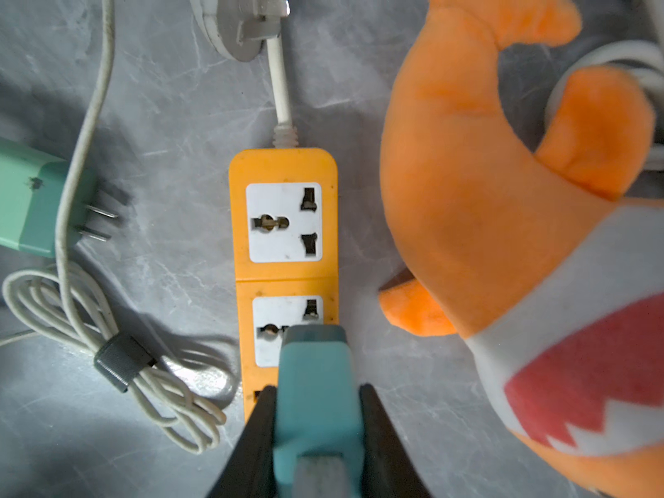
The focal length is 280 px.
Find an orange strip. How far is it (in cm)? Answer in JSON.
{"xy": [282, 168], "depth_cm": 12.4}
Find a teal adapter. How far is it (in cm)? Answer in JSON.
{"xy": [314, 388], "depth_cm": 7.8}
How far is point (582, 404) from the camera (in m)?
0.094
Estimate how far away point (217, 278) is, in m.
0.163
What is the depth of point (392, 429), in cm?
6.7
